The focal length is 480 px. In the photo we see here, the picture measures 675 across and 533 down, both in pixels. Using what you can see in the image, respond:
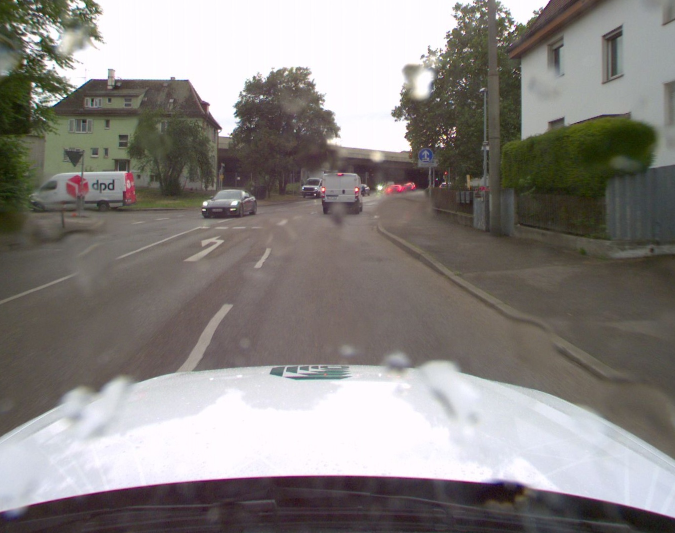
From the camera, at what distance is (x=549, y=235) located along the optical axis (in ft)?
36.2

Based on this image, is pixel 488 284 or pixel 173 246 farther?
pixel 173 246

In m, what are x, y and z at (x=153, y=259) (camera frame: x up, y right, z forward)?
(0.15, -4.10, 10.59)

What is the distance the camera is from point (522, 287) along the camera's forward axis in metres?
7.23

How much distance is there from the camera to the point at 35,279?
838 cm

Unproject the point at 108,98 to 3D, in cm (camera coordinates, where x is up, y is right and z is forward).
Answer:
(1660, -2335, 4539)

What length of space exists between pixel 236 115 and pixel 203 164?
12308 mm

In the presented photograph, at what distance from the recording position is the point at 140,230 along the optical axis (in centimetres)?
1744

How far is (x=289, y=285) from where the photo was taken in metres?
7.86

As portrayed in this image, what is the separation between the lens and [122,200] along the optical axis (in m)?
30.5

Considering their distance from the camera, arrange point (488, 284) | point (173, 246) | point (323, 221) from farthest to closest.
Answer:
1. point (323, 221)
2. point (173, 246)
3. point (488, 284)

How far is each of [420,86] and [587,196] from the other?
1261 inches

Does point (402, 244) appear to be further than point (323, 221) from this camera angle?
No

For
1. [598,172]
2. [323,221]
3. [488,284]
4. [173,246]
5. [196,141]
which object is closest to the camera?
[488,284]

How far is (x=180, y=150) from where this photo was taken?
37.7 metres

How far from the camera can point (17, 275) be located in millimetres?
8749

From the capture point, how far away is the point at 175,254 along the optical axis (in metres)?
11.3

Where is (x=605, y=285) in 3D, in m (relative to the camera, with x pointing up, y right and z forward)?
(-0.21, 3.73, 7.25)

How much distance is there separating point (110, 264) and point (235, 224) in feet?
34.1

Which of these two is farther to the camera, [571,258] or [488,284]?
[571,258]

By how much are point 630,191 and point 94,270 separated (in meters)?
10.1

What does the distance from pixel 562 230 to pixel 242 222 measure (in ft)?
43.7

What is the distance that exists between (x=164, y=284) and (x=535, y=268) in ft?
20.3
